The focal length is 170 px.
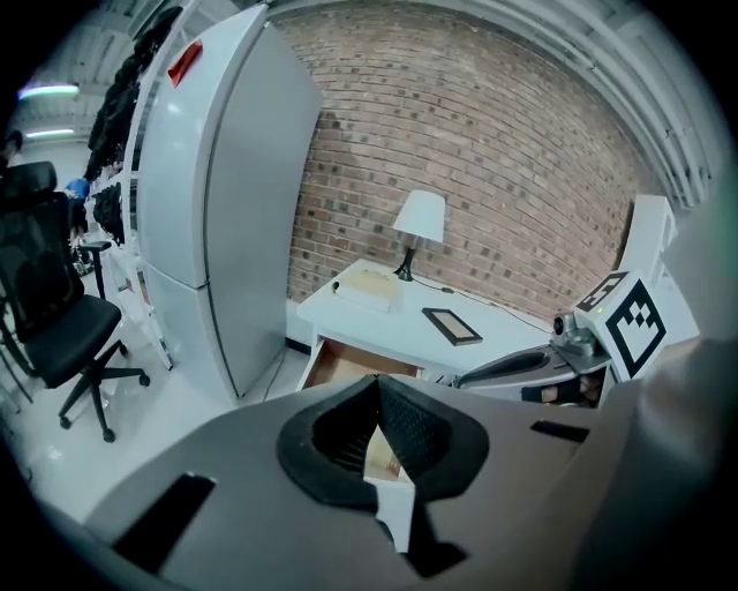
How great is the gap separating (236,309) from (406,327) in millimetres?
637

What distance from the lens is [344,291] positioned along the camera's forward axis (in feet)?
1.444

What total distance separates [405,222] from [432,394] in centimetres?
64.4

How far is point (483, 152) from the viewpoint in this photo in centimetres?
61.5

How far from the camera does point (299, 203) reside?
2.735 ft

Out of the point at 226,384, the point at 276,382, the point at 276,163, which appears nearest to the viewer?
the point at 276,163

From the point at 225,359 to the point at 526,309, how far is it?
157.4 cm

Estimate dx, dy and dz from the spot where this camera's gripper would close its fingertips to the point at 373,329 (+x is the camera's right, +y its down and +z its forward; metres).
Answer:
(-0.006, 0.024, 0.256)

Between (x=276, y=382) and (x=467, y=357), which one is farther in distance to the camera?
(x=276, y=382)

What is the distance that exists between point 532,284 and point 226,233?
143.7 centimetres

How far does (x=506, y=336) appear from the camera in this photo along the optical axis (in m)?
0.505

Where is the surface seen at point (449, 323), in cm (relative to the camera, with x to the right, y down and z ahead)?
(21.3, 8.5, 45.5)

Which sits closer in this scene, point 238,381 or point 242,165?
point 242,165

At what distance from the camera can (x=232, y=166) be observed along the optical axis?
1.161 feet

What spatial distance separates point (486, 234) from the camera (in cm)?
76.1

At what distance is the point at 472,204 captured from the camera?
722mm

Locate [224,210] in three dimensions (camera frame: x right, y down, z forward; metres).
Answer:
(-0.437, -0.244, 0.396)

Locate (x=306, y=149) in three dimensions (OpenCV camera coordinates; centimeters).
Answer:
(-30.7, -67.0, 64.8)

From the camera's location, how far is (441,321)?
0.448 metres

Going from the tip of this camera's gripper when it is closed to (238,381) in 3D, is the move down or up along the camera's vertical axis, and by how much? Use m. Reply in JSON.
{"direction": "down", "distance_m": 0.368}

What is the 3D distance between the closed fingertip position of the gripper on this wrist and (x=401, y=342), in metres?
0.250

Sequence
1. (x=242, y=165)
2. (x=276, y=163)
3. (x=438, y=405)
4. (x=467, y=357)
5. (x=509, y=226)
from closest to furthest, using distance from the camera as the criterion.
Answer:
(x=438, y=405) → (x=467, y=357) → (x=242, y=165) → (x=276, y=163) → (x=509, y=226)

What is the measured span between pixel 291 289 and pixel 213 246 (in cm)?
63.6

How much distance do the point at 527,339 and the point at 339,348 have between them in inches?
27.19

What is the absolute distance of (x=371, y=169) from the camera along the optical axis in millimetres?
730

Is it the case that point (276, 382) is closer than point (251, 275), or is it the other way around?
point (251, 275)

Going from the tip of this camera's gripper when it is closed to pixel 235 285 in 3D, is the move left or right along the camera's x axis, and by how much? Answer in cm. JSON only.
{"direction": "left", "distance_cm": 51.0}
